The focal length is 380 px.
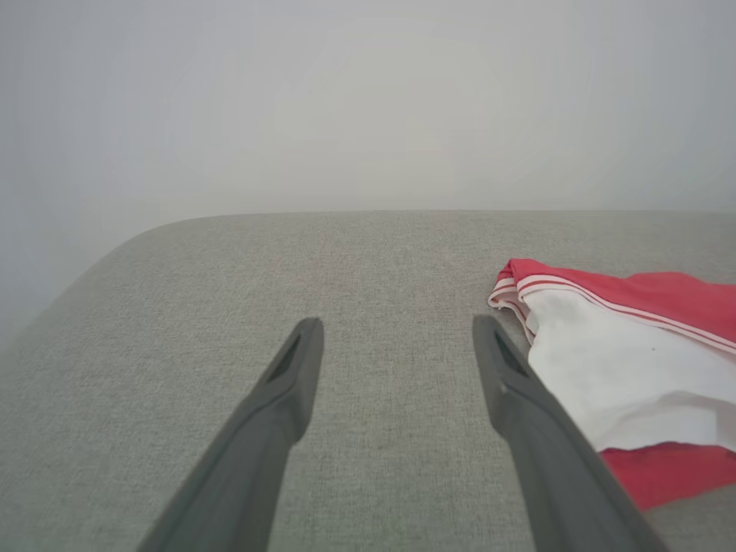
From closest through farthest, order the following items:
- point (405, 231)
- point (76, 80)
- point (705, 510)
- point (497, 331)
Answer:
1. point (497, 331)
2. point (705, 510)
3. point (405, 231)
4. point (76, 80)

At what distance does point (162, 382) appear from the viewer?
253 mm

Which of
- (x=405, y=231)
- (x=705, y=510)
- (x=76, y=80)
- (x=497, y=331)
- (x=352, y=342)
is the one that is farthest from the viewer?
(x=76, y=80)

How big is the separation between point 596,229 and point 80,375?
45.1cm

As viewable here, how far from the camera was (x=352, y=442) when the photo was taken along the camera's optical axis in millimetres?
202

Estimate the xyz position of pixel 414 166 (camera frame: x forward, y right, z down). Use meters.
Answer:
(0.604, 0.076, -0.179)

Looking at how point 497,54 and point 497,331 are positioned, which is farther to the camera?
point 497,54

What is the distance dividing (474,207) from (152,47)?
537 mm

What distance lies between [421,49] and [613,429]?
1.702 feet

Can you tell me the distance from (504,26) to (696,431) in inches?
20.48

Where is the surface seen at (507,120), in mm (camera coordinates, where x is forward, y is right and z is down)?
(550, 213, -239)

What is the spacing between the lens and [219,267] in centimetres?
36.2

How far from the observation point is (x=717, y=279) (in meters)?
0.272

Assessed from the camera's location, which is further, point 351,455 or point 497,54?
point 497,54

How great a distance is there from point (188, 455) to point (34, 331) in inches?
8.61

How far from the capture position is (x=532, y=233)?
36.0cm

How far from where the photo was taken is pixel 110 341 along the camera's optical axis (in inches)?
11.69

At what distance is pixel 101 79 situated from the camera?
1.851 feet

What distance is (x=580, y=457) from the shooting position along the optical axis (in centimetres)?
5.9

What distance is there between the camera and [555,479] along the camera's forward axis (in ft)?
0.191

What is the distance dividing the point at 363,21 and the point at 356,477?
1.756 feet

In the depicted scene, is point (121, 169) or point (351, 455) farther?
point (121, 169)

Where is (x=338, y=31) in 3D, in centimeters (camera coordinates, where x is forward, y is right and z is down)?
(50.2, -4.0, -33.4)
